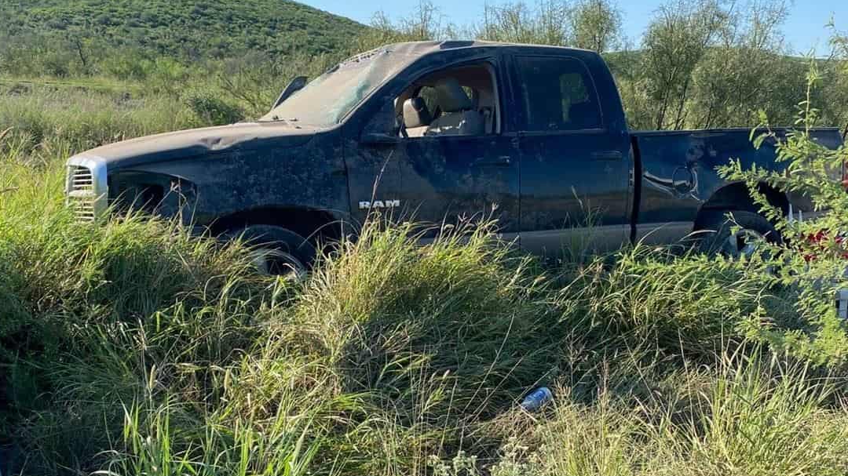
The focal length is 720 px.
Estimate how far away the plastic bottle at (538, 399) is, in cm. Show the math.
Edge pixels: (521, 409), (550, 391)
Real size: about 16.1 cm
Apparent size = sqrt((550 - 521)^2 + (409 - 391)^2) = 34 px
Distance = focal length * real size / apparent size = 720 * 16.1 / 34 = 340.9 cm
